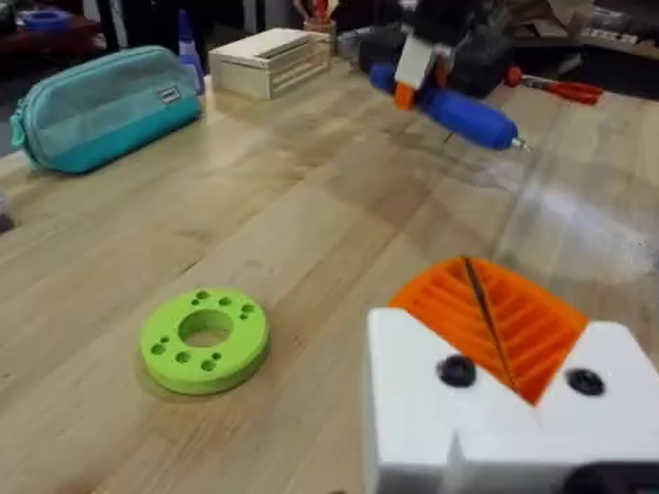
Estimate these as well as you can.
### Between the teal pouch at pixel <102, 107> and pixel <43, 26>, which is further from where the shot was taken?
Pixel <43, 26>

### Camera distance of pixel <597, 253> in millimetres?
About 482 millimetres

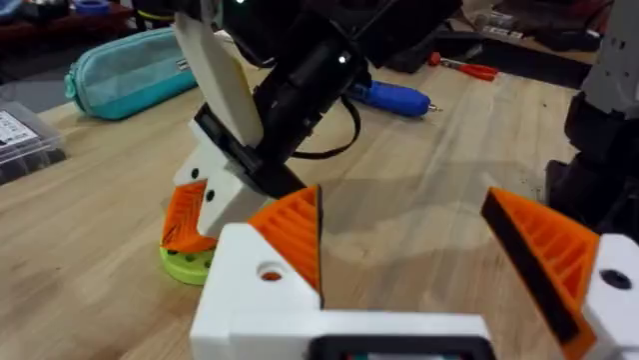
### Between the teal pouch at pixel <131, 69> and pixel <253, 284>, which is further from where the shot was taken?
The teal pouch at pixel <131, 69>

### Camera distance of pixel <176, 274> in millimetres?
About 328 millimetres

